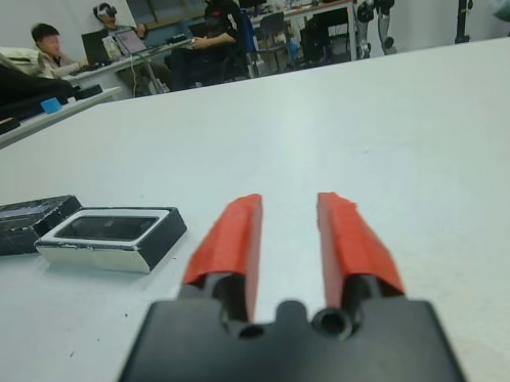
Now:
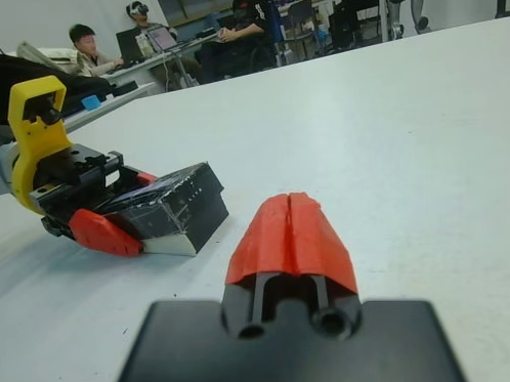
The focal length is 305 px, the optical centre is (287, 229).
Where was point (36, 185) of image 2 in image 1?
moved
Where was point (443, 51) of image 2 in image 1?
[405, 71]
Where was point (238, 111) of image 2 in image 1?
[205, 120]
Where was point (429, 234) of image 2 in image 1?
[387, 249]
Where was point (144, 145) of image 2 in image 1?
[106, 152]
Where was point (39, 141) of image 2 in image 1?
moved
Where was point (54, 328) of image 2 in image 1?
out of view
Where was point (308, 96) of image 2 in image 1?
[276, 109]
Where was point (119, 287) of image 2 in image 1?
[68, 305]
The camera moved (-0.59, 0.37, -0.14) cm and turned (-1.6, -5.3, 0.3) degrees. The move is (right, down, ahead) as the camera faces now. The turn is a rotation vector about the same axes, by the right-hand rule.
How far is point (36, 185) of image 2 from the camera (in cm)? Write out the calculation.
In image 1: it moved, so can't triangulate
Estimated depth ≈ 23.8 cm
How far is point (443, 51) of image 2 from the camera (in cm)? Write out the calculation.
In image 1: (405, 71)
Lens distortion: small
Corrected for the turn = (405, 71) rotated by (1.6, 5.3, -0.3) degrees = (440, 52)
Disparity in x = 440 - 443 = -3 px, too small to triangulate
Estimated depth ≈ 40.3 cm
